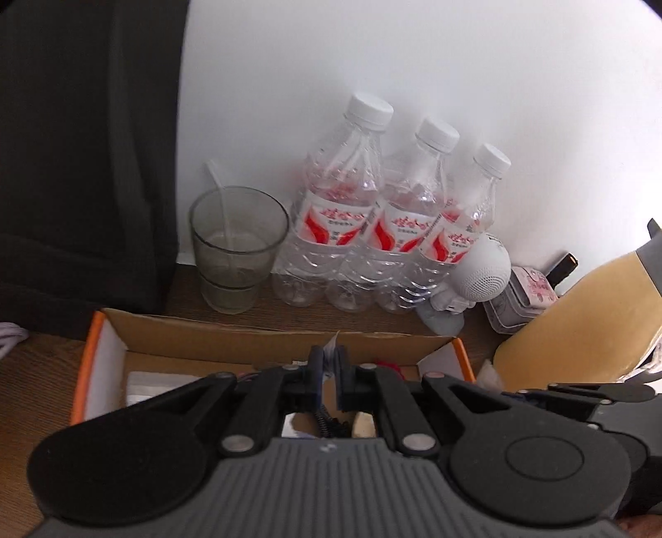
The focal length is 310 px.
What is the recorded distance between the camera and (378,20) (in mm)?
165

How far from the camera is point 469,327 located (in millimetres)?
415

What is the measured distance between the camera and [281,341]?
0.248 metres

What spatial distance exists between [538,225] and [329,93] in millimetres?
338

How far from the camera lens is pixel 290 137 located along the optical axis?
0.788 ft

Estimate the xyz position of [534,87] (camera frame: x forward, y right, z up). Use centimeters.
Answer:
(20.3, 19.4, 18.0)

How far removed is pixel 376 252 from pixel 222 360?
0.566 feet

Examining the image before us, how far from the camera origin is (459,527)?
1.34 inches

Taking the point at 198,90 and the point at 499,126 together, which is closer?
the point at 198,90

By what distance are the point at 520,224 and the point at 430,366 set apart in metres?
0.227

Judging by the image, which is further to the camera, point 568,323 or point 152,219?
point 568,323

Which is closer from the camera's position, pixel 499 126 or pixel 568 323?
pixel 499 126

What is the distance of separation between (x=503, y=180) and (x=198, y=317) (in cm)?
36.3

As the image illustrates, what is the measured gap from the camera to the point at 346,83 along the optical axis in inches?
8.11

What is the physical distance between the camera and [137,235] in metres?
0.171

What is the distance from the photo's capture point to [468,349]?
0.388m

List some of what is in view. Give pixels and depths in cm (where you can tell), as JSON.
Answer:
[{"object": "thin white scrap", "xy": [331, 344]}, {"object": "yellow flask", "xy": [579, 323], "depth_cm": 25.7}]

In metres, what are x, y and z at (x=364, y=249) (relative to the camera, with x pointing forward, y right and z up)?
(0.283, 0.032, 0.026)
